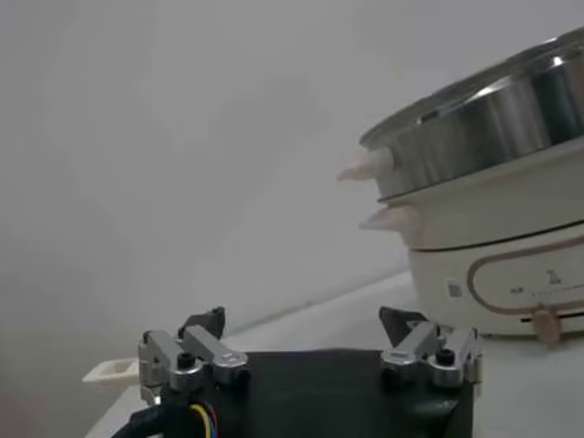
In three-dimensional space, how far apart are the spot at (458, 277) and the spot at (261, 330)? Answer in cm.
I'd say 41.0 centimetres.
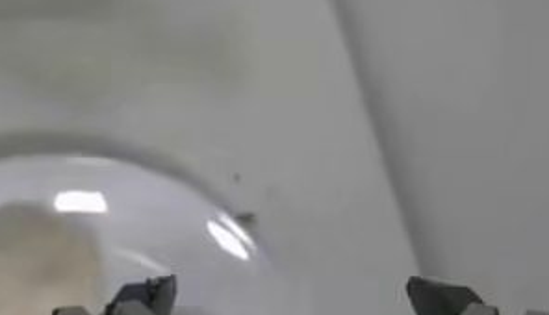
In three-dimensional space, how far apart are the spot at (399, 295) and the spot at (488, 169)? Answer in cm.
I'd say 11.9 centimetres.
